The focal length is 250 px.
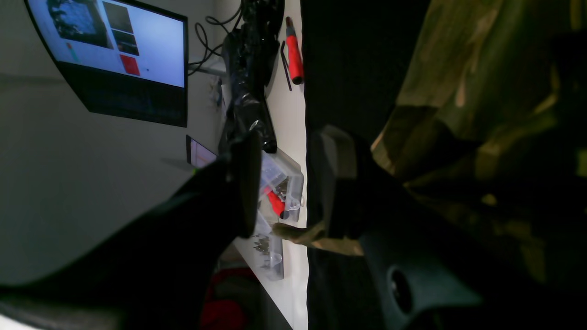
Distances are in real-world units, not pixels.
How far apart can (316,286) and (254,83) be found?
0.396 meters

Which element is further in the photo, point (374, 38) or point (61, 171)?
point (61, 171)

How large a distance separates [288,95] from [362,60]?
0.200 metres

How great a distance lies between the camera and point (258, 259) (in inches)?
18.38

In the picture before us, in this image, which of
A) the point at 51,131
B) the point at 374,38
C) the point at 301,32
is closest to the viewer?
the point at 374,38

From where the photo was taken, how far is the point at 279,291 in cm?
45.3

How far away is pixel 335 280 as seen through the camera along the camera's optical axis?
0.266m

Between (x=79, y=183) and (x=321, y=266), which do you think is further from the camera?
(x=79, y=183)

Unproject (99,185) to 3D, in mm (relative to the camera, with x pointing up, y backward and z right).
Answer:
(-100, -1370, -1104)

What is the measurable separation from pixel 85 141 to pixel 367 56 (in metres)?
1.646

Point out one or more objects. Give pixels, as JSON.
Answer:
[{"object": "t-shirt", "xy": [298, 235]}, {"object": "monitor", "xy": [119, 60]}]

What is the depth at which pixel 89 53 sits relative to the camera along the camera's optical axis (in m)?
0.720

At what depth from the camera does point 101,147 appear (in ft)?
4.462

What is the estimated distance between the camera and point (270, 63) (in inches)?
18.78

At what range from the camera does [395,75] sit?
0.649ft

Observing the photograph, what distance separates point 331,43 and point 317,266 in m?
0.255

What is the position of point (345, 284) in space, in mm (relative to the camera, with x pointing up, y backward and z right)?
(-118, -253, 48)

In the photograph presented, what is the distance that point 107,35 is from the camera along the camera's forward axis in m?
0.676
